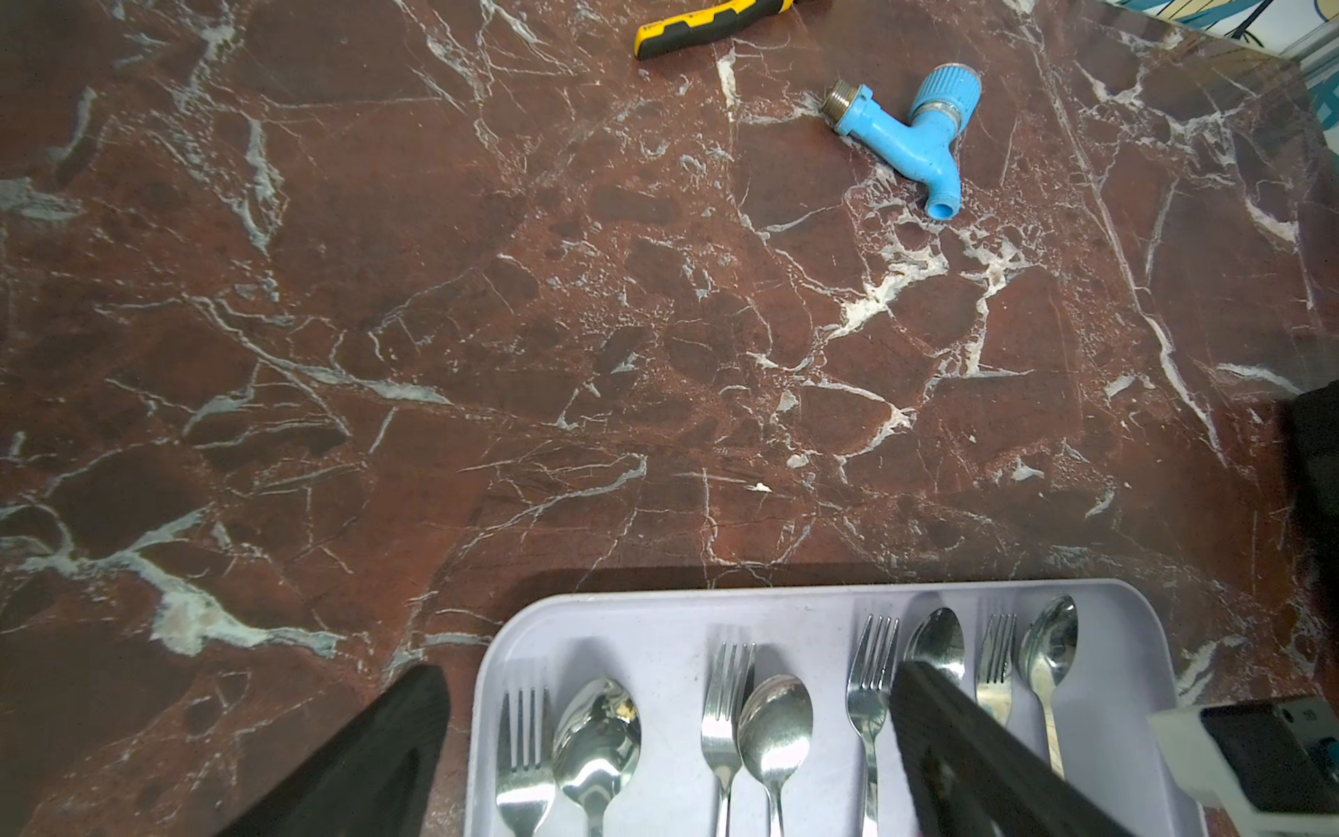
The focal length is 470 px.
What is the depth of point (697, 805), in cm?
20.9
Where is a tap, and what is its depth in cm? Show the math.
Pixel: (913, 146)
Edges: (830, 120), (951, 142)
Size in the image = √((951 − 830)² + (142 − 120)²) = 123 px
Physical size ≈ 8.0 cm
Depth = focal length × physical size / size in the image = 470 × 8.0 / 123 = 30.6 cm
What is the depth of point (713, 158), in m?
0.288
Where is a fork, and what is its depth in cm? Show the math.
Pixel: (527, 789)
Edges: (497, 764), (551, 761)
Size in the image = √((551 − 497)² + (764 − 761)²) = 54 px
Physical size ≈ 2.2 cm
Depth = focal length × physical size / size in the image = 470 × 2.2 / 54 = 19.1 cm
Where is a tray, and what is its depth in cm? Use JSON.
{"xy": [639, 637], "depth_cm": 21.8}
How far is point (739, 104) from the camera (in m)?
0.302
